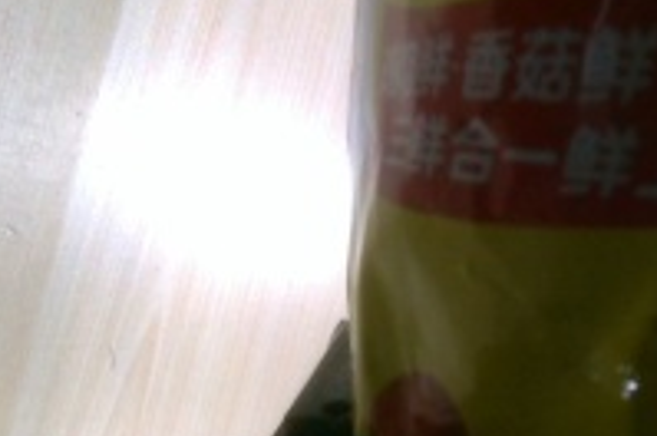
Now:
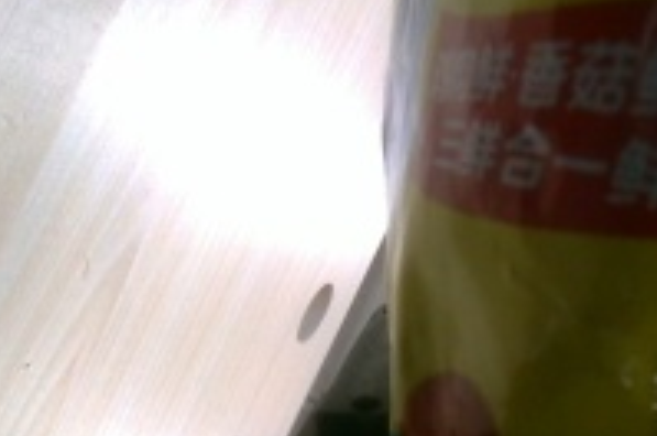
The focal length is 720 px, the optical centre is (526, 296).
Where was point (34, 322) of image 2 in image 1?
[73, 425]
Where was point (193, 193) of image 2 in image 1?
[201, 260]
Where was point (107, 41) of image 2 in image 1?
[92, 126]
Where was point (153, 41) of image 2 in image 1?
[136, 116]
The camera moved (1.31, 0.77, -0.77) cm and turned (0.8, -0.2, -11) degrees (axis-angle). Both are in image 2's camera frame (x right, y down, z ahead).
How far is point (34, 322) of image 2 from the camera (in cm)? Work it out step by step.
In image 1: (73, 425)
Lens distortion: small
Corrected for the turn = (73, 425) rotated by (-0.8, 0.2, 11) degrees = (58, 346)
Shift in x = 58 − 34 = 24 px
Pixels from centre = 58 − 526 = -468 px
Depth = (focal length × move right − pixels from centre × move ahead) / shift = (720 × 1.31 − (-468) × (-0.77)) / 24 = (943.2 − 360.36) / 24 = 582.84 / 24 = 24.3 cm
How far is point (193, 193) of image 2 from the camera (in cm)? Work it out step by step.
In image 1: (201, 260)
Lens distortion: small
Corrected for the turn = (201, 260) rotated by (-0.8, 0.2, 11) degrees = (216, 209)
Shift in x = 216 − 193 = 23 px
Pixels from centre = 216 − 526 = -310 px
Depth = (focal length × move right − pixels from centre × move ahead) / shift = (720 × 1.31 − (-310) × (-0.77)) / 23 = (943.2 − 238.7) / 23 = 704.5 / 23 = 30.6 cm
